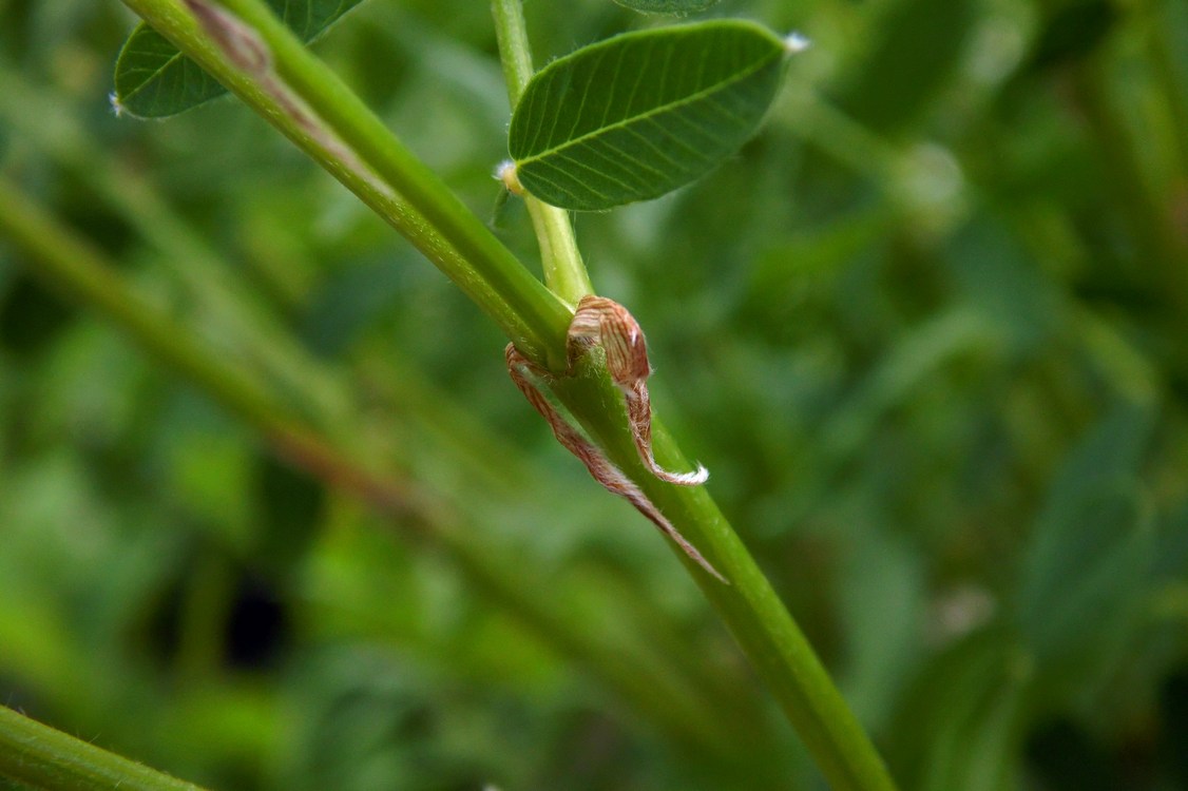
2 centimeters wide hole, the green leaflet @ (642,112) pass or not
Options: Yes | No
Yes
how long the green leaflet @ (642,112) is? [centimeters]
1.7 centimeters
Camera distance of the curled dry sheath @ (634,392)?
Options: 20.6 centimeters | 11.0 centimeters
11.0 centimeters
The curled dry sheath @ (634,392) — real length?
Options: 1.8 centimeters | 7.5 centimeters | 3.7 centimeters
1.8 centimeters
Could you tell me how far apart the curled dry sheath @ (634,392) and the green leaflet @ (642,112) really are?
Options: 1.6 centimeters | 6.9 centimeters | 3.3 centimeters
1.6 centimeters
